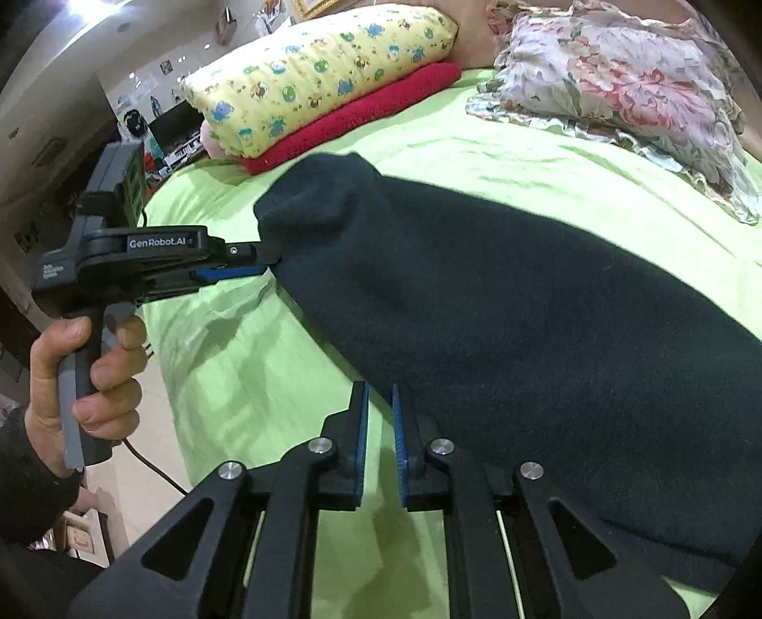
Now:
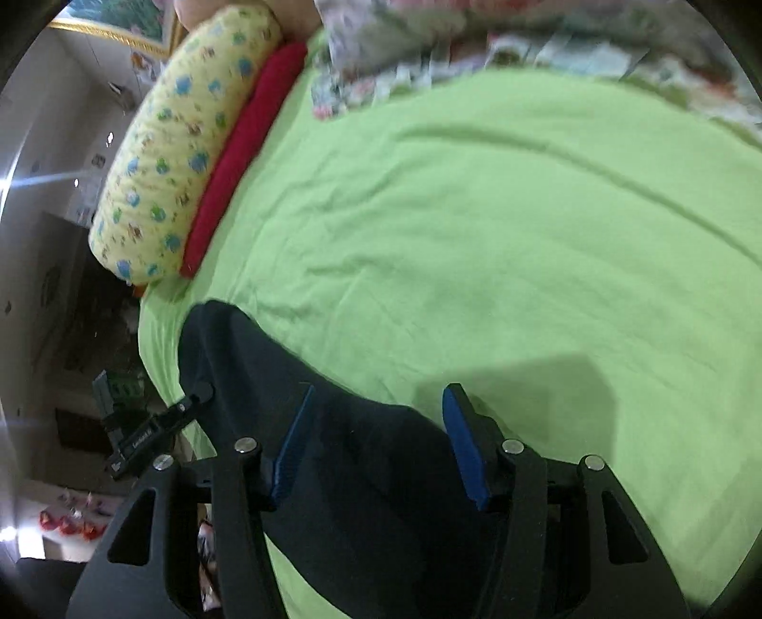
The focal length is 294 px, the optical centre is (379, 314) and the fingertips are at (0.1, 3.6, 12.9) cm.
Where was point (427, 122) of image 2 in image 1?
[581, 149]
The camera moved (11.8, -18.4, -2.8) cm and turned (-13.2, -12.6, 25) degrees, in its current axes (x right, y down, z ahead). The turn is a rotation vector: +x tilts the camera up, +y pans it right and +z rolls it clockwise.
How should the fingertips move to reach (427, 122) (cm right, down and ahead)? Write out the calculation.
Same point in image 1: (581, 149)
Lens distortion: too large to triangulate
Depth ≈ 15.9 cm
Right of the camera ≈ 3.1 cm
Down from the camera ≈ -12.4 cm
Offset = (right, down, depth) − fingertips = (3.1, -12.4, 15.9) − (0.1, 3.6, 12.9) = (3.0, -16.0, 3.0) cm
Would the fingertips close on that exact spot? no
